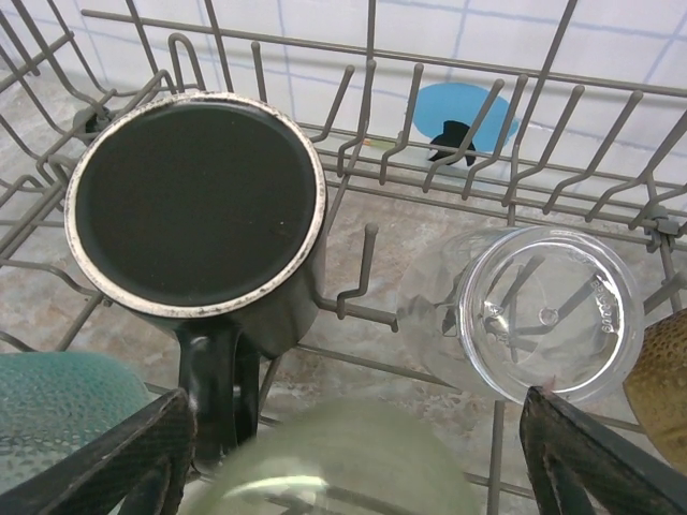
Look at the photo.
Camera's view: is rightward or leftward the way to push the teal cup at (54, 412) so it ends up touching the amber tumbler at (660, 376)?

rightward

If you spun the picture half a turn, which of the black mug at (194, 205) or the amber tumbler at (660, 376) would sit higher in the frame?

the amber tumbler

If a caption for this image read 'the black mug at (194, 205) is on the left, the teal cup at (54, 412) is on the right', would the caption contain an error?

yes

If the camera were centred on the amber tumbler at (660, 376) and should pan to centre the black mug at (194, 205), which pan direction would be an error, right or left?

right

